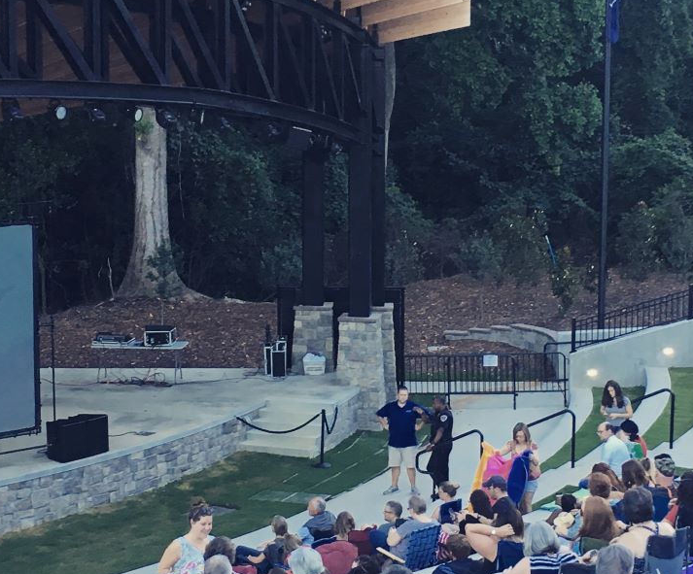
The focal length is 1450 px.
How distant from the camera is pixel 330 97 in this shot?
69.4 feet

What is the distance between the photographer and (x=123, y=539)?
16267 mm

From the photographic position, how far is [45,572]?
49.5 ft

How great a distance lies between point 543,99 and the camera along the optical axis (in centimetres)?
3637

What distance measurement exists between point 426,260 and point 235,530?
18.9 m

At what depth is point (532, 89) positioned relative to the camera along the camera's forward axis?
119ft

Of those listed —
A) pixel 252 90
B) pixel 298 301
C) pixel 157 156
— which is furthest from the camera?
pixel 157 156

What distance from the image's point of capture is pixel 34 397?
59.6 ft

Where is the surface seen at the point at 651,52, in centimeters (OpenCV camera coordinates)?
(835, -641, 3996)

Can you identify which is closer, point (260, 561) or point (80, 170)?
point (260, 561)

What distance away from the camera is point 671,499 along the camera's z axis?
1189 cm

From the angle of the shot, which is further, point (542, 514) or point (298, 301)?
point (298, 301)

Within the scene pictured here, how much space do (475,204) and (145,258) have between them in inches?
435

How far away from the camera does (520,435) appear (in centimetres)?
1386

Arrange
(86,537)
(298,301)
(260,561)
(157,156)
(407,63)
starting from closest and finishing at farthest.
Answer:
(260,561) < (86,537) < (298,301) < (157,156) < (407,63)

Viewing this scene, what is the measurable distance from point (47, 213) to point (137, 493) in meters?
17.1

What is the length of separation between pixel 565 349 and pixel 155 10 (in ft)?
35.9

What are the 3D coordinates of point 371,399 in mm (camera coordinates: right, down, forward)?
(384, 1724, 22249)

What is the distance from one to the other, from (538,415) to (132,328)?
10023 millimetres

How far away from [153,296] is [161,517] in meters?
15.1

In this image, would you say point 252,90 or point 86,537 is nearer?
point 86,537

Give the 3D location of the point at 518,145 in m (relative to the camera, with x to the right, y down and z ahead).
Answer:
(4.55, -3.76, 38.56)

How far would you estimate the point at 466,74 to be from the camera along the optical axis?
118 ft
